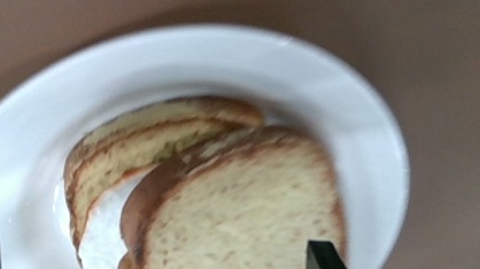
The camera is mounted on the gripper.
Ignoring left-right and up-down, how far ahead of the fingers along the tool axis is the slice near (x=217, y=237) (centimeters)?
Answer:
Approx. 6.1 centimeters
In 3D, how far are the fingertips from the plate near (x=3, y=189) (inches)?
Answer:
Approx. 4.2 inches
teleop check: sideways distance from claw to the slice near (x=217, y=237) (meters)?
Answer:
Right: 0.023 meters
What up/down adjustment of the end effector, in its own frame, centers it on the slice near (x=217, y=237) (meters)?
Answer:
Down: 0.023 meters
